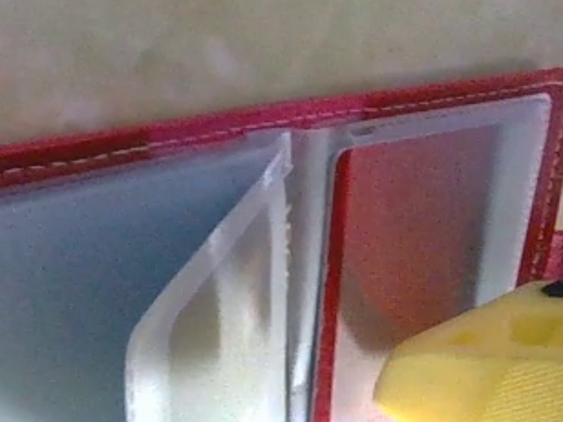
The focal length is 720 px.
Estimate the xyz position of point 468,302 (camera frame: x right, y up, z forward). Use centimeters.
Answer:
(4.1, -2.0, 15.9)

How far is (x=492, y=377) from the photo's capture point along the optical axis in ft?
0.43

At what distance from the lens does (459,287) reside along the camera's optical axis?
6.12 inches

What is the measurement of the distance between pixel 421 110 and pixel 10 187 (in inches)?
2.95

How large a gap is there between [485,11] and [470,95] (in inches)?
0.63

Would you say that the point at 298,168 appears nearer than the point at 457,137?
Yes

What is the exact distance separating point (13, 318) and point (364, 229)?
63 mm

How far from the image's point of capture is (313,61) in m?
0.12

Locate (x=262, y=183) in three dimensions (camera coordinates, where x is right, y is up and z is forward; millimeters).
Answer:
(-3, 4, 116)

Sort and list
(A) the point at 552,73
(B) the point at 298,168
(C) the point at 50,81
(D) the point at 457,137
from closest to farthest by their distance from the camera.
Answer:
(C) the point at 50,81, (B) the point at 298,168, (D) the point at 457,137, (A) the point at 552,73

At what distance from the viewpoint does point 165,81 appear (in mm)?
104

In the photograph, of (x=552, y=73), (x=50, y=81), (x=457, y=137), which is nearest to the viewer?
(x=50, y=81)

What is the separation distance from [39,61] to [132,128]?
0.02 m

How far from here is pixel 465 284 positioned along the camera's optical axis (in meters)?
0.16

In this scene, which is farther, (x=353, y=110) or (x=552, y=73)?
(x=552, y=73)

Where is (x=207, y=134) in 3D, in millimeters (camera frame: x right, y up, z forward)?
(-11, 12, 110)

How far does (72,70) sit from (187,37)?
0.02 metres

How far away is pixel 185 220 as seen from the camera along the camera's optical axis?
4.35 inches

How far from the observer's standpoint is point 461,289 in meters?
0.16

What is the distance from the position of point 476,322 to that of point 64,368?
0.08 m

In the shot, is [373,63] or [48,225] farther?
[373,63]

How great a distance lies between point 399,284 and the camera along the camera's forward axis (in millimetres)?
142

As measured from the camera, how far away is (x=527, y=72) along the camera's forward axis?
154mm
